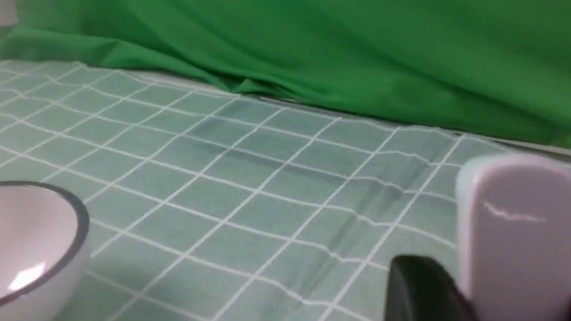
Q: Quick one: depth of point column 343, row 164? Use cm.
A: Around 46 cm.
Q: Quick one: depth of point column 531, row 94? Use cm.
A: Around 47 cm.
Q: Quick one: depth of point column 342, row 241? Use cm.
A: Around 39 cm.
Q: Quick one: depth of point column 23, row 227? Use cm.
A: Around 35 cm.
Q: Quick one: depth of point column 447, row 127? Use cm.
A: Around 51 cm.
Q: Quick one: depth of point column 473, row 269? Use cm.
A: Around 11 cm.
